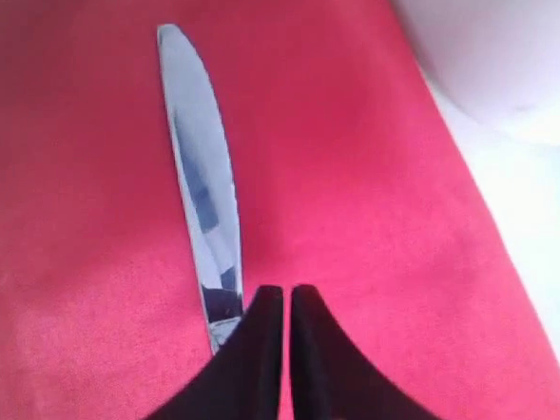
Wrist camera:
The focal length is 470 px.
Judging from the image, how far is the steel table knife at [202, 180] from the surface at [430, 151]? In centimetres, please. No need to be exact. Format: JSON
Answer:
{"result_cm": 7}
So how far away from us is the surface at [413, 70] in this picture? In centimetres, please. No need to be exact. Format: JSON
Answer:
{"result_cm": 15}
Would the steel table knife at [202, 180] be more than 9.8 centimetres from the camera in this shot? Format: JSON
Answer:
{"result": true}
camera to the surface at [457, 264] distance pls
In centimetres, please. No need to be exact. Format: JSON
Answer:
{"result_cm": 15}
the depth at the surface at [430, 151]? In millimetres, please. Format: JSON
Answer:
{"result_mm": 150}
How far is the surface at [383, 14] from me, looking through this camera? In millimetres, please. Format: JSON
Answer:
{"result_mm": 154}
